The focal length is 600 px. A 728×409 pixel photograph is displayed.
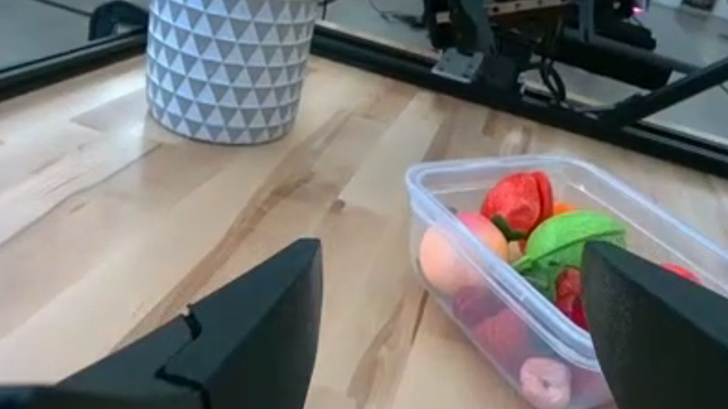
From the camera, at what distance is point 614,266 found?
0.092 m

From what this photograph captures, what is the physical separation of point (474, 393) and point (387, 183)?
0.554 ft

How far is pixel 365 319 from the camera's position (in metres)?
0.292

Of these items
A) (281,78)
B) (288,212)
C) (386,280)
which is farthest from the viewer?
(281,78)

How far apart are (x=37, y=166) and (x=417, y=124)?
281 millimetres

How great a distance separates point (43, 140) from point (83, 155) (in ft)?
0.098

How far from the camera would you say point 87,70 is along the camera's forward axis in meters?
0.463

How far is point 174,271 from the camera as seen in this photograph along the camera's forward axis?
300mm

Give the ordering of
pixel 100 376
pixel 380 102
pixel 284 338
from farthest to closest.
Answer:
pixel 380 102 → pixel 284 338 → pixel 100 376

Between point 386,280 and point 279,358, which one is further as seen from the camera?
point 386,280

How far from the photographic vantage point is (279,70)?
0.426 meters

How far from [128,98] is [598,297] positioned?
0.408m

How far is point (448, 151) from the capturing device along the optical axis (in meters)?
0.472

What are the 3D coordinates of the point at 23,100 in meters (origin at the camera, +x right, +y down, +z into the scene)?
(-0.229, -0.071, 0.410)

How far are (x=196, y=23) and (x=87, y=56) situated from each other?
119 millimetres

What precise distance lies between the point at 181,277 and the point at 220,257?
23 mm

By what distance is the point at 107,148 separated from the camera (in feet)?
1.238

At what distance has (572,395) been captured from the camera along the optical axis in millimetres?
261

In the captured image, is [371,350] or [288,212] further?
[288,212]

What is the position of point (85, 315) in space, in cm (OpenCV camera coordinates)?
(-12.0, 4.8, 26.9)

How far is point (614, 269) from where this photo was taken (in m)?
0.092

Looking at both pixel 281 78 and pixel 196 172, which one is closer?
pixel 196 172

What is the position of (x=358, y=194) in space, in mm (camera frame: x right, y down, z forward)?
(-3, -7, 381)
